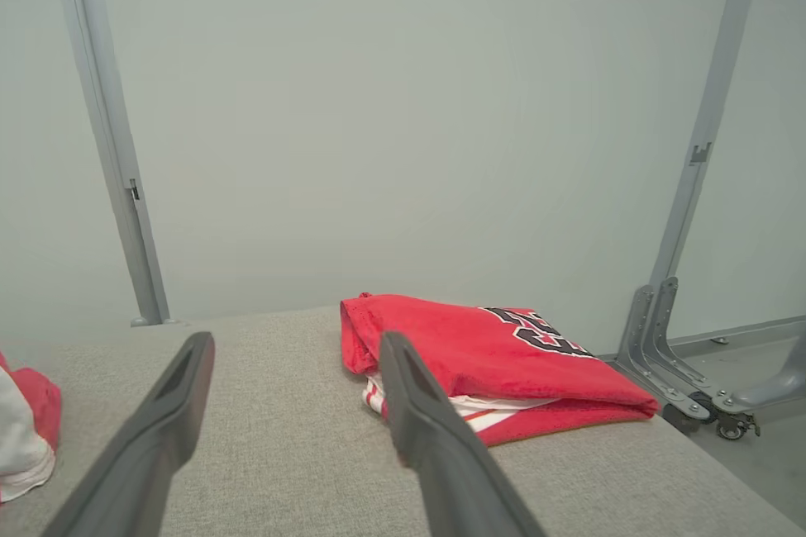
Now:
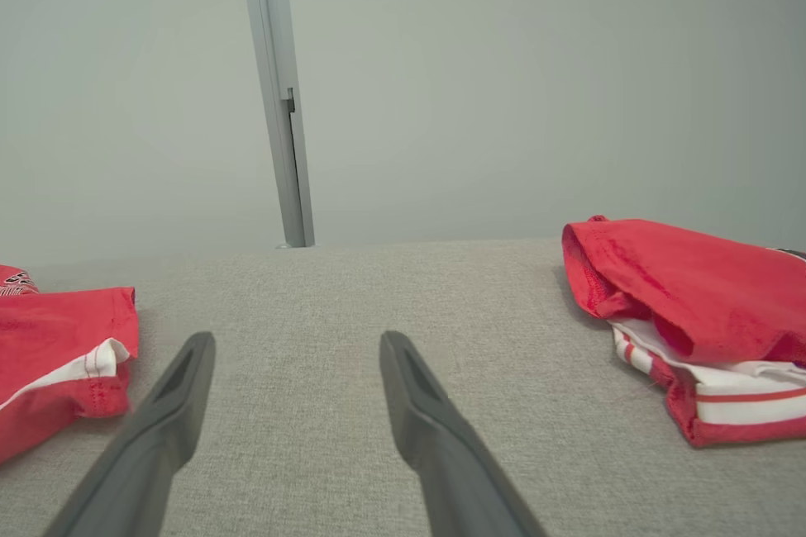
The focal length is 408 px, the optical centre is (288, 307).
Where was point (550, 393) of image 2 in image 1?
[314, 439]
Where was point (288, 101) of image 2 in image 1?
[131, 189]
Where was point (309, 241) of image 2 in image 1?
[164, 316]
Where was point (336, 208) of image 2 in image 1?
[186, 284]
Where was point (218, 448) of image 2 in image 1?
[25, 533]
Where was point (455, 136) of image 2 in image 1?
[283, 221]
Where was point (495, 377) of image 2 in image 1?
[276, 431]
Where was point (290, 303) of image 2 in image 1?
[117, 385]
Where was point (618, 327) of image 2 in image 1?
[370, 379]
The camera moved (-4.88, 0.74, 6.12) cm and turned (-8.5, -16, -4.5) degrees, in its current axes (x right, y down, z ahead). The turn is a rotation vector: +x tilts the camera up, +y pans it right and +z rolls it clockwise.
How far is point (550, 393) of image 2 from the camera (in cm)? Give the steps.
Match in image 1: (314, 439)
Lens distortion: small
Corrected for the turn = (314, 439) rotated by (8.5, 16, 4.5) degrees = (422, 386)
Disparity in x = 422 − 550 = -128 px
Pixels from centre = 422 − 288 = 134 px
Depth = (focal length × move right − pixels from centre × move ahead) ÷ disparity = (408 × (-4.88) − 134 × 6.12) ÷ (-128) = (-1991.04 − 820.08) ÷ (-128) = -2811.12 ÷ (-128) = 22.0 cm
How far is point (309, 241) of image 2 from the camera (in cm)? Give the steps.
Match in image 1: (164, 316)
Lens distortion: small
Corrected for the turn = (164, 316) rotated by (8.5, 16, 4.5) degrees = (283, 251)
Disparity in x = 283 − 309 = -26 px
Pixels from centre = 283 − 288 = -5 px
Depth = (focal length × move right − pixels from centre × move ahead) ÷ disparity = (408 × (-4.88) − (-5) × 6.12) ÷ (-26) = (-1991.04 − (-30.6)) ÷ (-26) = -1960.44 ÷ (-26) = 75.4 cm
